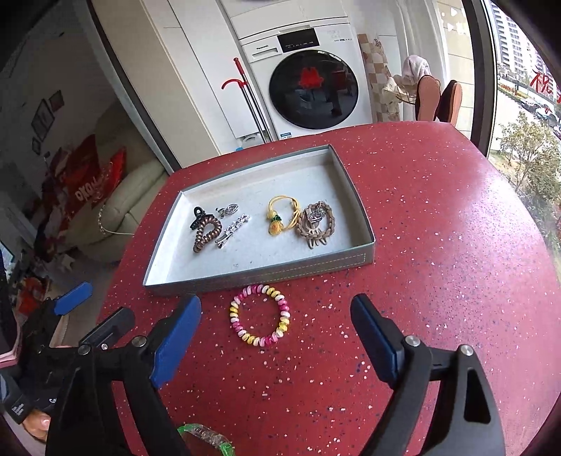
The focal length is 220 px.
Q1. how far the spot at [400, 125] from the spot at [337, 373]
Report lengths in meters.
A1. 0.474 m

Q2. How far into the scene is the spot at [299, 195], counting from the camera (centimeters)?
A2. 30.9 cm

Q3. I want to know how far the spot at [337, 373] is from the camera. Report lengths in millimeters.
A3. 157 mm

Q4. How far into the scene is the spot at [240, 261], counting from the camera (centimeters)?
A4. 26.6 cm

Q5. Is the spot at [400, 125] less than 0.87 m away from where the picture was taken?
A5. yes

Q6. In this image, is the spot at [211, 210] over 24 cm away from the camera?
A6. yes

